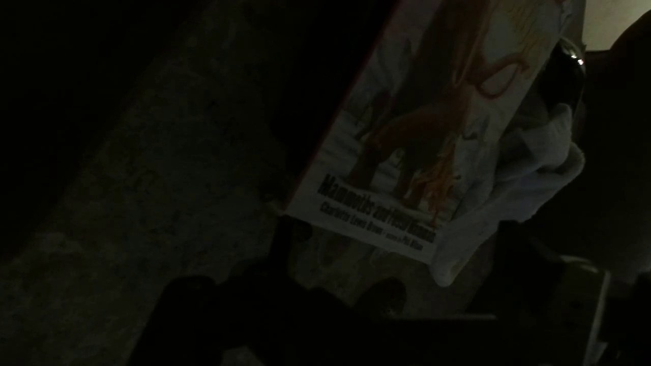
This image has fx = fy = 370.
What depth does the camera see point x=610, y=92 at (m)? Looks like 0.609 m.
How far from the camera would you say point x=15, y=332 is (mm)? Approximately 167 mm.
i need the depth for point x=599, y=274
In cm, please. The depth is 11.4 cm.
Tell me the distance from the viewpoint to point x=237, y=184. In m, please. It's about 0.209 m away.
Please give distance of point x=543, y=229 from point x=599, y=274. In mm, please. 506 mm
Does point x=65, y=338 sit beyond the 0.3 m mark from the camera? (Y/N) N
